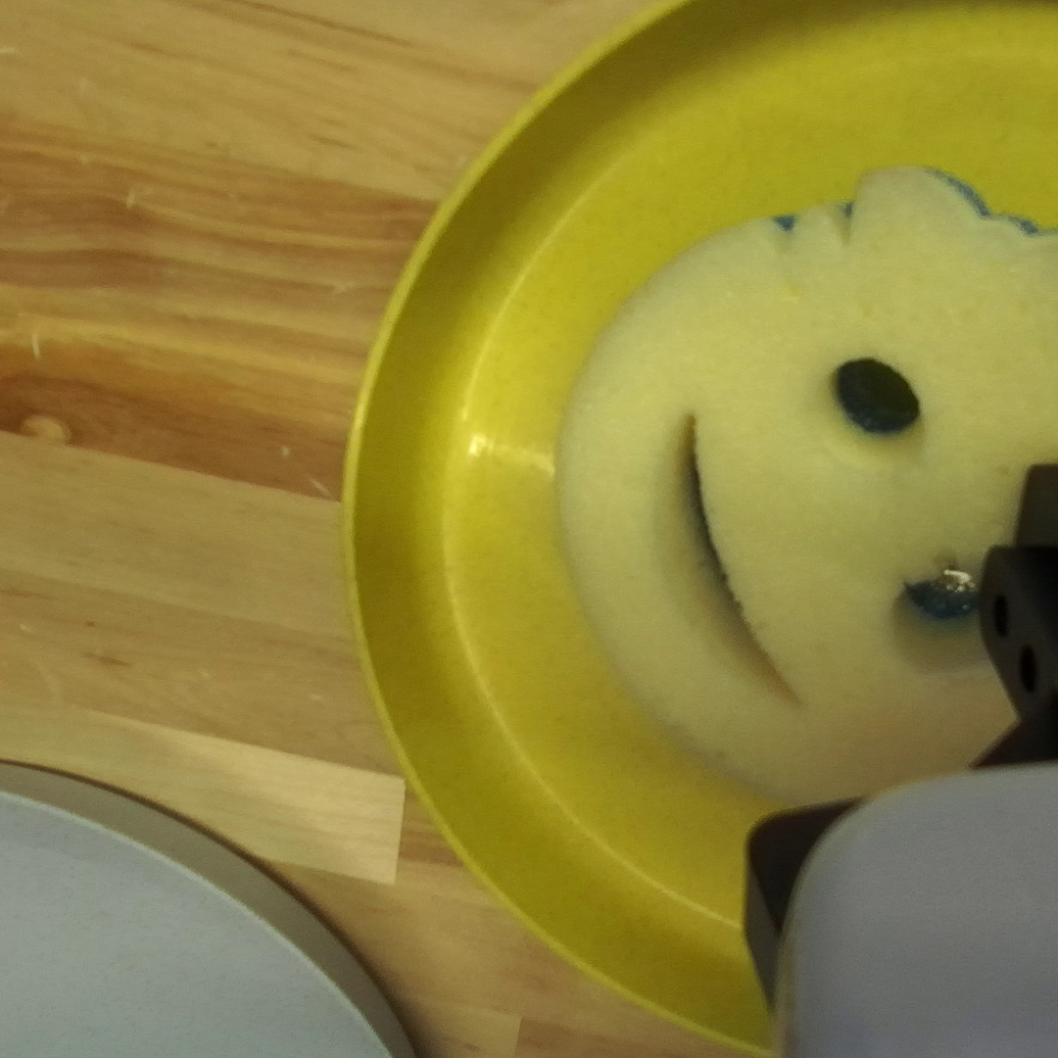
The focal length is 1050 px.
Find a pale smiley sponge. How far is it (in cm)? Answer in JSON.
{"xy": [869, 354], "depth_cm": 15.8}
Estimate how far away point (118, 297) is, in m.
0.224
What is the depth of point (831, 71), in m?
0.193
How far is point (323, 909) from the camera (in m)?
0.280
